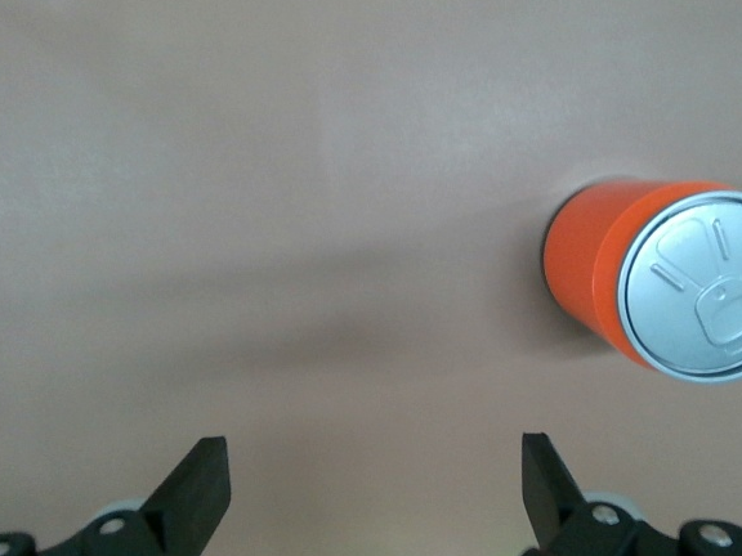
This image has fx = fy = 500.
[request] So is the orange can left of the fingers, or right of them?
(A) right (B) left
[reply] (A)
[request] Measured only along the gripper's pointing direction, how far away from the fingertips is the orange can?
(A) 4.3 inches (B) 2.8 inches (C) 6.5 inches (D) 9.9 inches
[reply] (D)
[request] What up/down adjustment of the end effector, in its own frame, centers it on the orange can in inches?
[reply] up 0.7 inches
